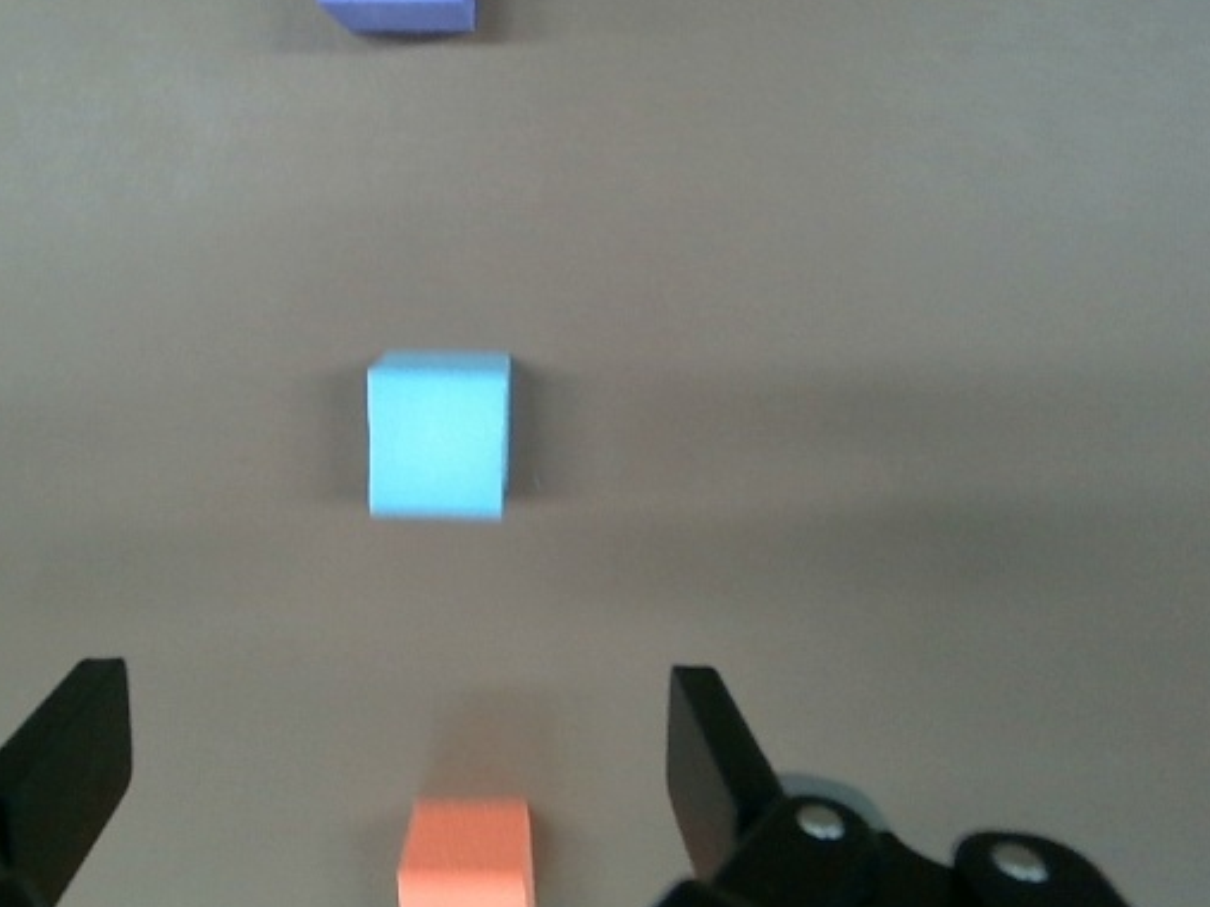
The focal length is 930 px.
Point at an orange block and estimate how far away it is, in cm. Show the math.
Pixel: (466, 865)
Endpoints: (402, 859), (531, 859)
Size in pixels = 531 - 402 = 129 px
Physical size ≈ 6.3 cm
Distance = focal length × physical size / size in pixels = 930 × 6.3 / 129 = 45.4 cm
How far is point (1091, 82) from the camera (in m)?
0.413
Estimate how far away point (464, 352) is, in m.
0.453
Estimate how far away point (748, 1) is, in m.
0.419
